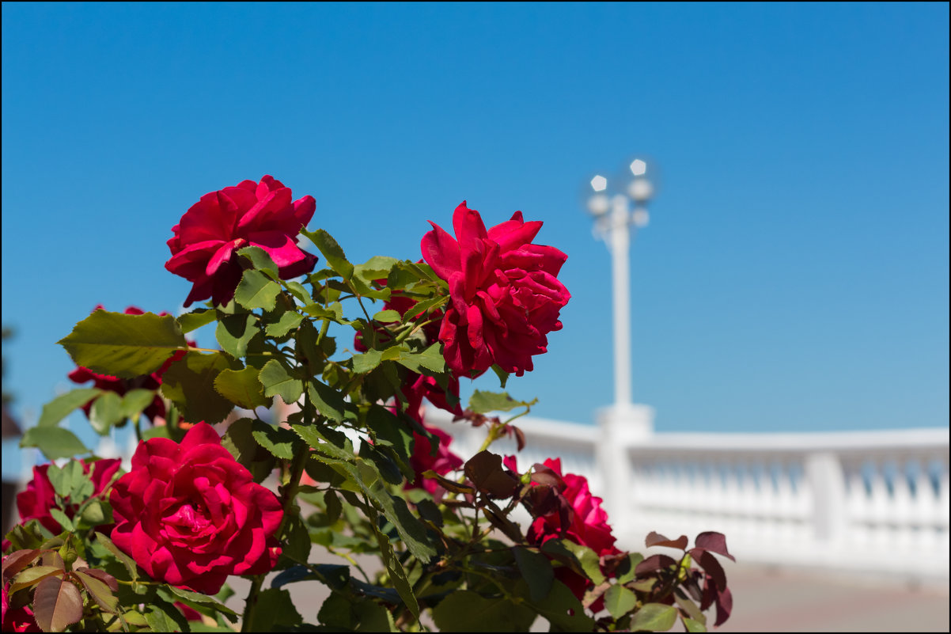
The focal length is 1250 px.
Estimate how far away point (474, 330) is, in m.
0.607
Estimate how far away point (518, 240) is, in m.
0.644
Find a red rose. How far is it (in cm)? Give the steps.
Position in the image: (194, 512)
Endpoints: (126, 474), (276, 562)
Apparent span = sqrt((276 - 126)^2 + (562 - 474)^2) = 174 px
Physical span: about 8.8 cm
Depth = focal length * physical span / apparent span = 1250 * 8.8 / 174 = 63.2 cm
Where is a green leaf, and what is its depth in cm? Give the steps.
Position in the image: (123, 343)
Endpoints: (61, 344), (184, 339)
Apparent span = sqrt((184 - 61)^2 + (344 - 339)^2) = 123 px
Physical span: about 6.6 cm
Depth = focal length * physical span / apparent span = 1250 * 6.6 / 123 = 67.1 cm
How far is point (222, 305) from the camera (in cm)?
66.8
